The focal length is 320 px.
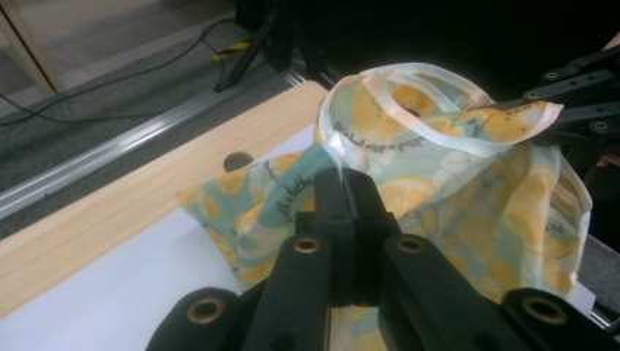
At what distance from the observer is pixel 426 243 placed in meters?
0.071

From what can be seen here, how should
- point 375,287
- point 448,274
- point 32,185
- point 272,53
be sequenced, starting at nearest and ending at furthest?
point 448,274, point 375,287, point 32,185, point 272,53

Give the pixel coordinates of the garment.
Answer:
[439,168]

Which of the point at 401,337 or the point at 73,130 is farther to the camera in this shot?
the point at 73,130

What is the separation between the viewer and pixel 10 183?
105.8 cm

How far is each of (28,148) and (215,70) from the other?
2.601ft

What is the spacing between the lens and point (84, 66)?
1376mm

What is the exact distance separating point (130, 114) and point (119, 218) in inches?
41.13

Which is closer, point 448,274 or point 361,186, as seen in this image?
point 448,274

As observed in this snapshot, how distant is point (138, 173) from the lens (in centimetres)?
46.7

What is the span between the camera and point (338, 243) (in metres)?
0.079

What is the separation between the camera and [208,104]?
4.561ft

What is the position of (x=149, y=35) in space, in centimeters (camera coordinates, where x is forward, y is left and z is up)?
(151.1, 76.9, 67.2)

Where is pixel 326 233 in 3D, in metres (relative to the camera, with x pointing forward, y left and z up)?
(0.080, -0.004, -0.014)

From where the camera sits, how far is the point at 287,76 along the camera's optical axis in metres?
1.554

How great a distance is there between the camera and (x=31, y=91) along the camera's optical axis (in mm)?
1253

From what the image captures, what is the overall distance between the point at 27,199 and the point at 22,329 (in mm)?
941

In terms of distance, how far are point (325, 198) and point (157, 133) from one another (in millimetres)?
1337
